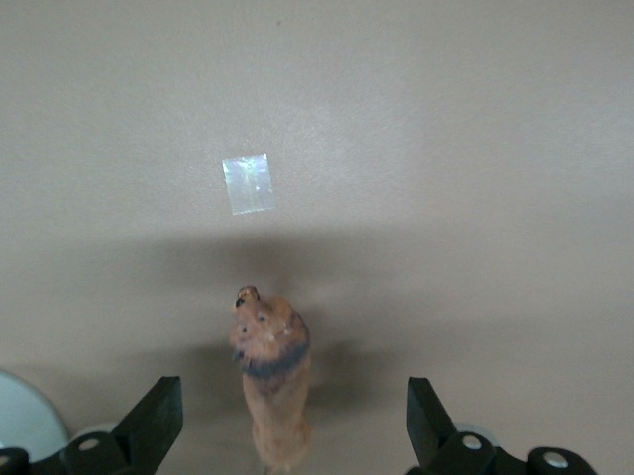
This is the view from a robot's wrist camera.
Distance, please: fingertips to the lion statue.

approximately 1.5 cm

